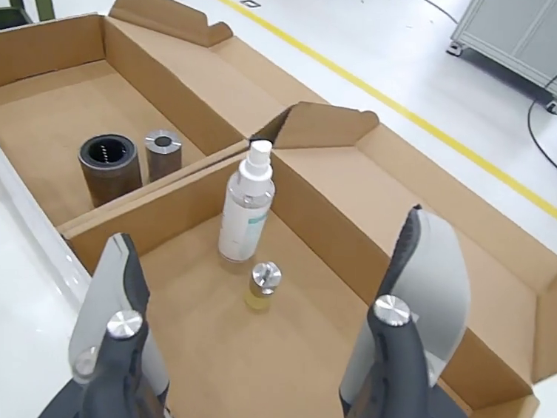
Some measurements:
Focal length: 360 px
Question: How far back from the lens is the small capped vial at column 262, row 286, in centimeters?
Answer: Around 30 centimeters.

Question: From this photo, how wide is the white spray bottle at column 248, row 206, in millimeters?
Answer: I'd say 39 millimeters.

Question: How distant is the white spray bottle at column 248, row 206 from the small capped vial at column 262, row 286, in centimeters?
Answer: Close to 7 centimeters.

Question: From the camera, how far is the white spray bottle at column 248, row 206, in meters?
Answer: Estimated at 0.29 meters.

